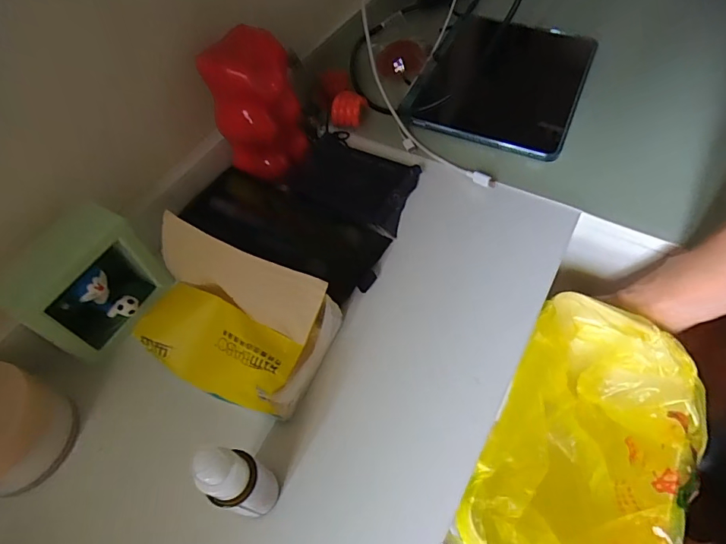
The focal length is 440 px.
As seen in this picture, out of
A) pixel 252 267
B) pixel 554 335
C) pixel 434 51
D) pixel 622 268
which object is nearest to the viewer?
pixel 252 267

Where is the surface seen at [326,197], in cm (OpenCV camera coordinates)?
(-3.7, -7.5, 44.4)

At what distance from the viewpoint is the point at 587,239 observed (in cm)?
47.8

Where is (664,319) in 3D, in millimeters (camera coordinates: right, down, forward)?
(280, 44, 409)

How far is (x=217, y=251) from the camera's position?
306mm

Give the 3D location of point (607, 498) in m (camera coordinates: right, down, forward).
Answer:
(0.205, 0.190, 0.369)

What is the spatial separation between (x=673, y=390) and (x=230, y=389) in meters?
0.37

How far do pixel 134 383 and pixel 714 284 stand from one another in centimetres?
50.0

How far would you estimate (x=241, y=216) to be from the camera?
1.457ft

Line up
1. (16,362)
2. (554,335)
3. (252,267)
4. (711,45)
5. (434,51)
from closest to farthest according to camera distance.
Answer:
(252,267) → (16,362) → (554,335) → (434,51) → (711,45)

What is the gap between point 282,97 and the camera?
416 millimetres

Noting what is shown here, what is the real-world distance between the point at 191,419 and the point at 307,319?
19.2 cm

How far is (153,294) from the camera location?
39.6 centimetres

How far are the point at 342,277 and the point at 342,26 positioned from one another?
13.42 inches

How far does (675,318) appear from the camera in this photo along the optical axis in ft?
1.33

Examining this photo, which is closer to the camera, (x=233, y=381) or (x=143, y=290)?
(x=233, y=381)

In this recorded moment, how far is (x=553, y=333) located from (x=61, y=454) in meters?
0.41

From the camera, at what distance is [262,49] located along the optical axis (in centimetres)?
39.3

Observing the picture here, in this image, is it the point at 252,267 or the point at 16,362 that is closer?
the point at 252,267

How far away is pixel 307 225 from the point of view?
42.9cm

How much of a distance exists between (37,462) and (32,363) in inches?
2.99

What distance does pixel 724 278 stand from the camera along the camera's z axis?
350 mm
